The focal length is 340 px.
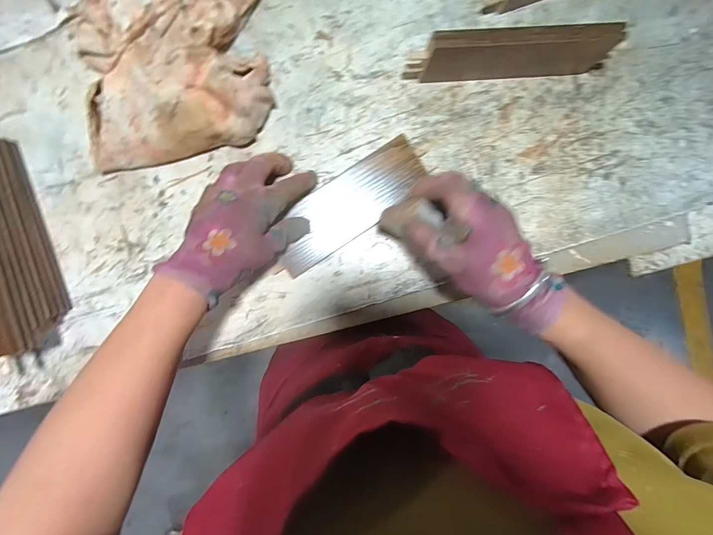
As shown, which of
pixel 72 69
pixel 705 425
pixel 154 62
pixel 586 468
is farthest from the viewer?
pixel 72 69

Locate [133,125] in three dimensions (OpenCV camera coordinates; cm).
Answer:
(-21.8, -13.9, 33.7)

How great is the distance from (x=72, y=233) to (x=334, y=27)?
0.361 m

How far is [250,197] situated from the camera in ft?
1.020

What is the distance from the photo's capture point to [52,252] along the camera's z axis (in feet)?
1.214

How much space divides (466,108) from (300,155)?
192mm

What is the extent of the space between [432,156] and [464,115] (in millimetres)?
59

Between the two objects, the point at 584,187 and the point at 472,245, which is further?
the point at 584,187

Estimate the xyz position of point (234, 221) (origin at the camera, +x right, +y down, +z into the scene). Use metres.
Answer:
(-0.105, -0.039, 0.295)

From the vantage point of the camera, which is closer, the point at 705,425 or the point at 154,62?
the point at 705,425

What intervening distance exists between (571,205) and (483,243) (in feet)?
0.672

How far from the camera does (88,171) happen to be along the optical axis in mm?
364

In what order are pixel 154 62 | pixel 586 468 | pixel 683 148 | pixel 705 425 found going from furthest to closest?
1. pixel 683 148
2. pixel 154 62
3. pixel 705 425
4. pixel 586 468

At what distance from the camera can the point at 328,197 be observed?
1.250ft

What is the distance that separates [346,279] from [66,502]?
27.4 cm

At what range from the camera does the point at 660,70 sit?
396 mm

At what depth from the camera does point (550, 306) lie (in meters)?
0.272

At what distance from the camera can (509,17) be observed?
383mm

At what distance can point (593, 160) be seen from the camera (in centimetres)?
39.2

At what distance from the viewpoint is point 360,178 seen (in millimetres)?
380

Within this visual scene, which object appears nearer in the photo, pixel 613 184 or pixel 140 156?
pixel 140 156

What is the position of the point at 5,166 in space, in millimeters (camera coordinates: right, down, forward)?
(-347, -100, 341)

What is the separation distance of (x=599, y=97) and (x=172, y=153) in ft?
1.557
